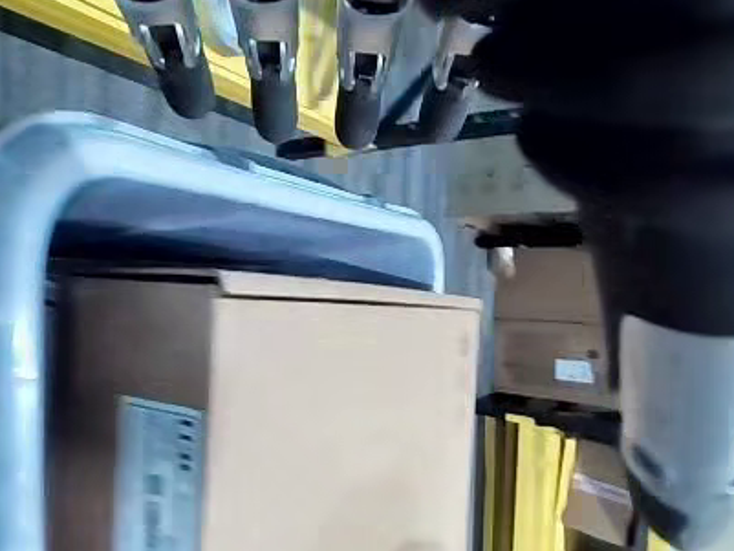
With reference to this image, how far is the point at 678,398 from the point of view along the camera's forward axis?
0.214 ft

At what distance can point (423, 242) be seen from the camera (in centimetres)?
45.6

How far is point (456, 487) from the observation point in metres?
0.407

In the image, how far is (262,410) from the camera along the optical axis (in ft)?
0.746

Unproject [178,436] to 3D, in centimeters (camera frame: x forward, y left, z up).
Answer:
(20.8, 7.2, -6.3)

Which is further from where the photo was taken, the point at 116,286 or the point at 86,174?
the point at 116,286

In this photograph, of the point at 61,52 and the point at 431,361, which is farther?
the point at 61,52

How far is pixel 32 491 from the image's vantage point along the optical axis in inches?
7.59

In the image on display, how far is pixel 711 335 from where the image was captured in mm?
58

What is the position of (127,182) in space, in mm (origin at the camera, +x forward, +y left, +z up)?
(212, 93, 36)

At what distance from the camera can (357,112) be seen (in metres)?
0.165

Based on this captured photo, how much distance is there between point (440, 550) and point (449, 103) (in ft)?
1.078

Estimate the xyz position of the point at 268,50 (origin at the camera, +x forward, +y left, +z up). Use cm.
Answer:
(14.7, 2.6, 5.9)

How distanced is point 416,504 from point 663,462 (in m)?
0.303

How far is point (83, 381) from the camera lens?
23.0cm

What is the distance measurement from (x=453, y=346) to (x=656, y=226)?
1.176ft

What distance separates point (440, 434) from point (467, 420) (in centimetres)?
4.9

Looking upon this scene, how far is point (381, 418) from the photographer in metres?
0.315

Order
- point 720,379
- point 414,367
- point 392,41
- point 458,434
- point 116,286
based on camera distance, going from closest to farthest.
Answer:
point 720,379
point 392,41
point 116,286
point 414,367
point 458,434

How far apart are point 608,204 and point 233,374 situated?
179 mm

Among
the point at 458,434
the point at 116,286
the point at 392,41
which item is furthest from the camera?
the point at 458,434

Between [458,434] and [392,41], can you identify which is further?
[458,434]

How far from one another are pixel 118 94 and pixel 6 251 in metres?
0.560
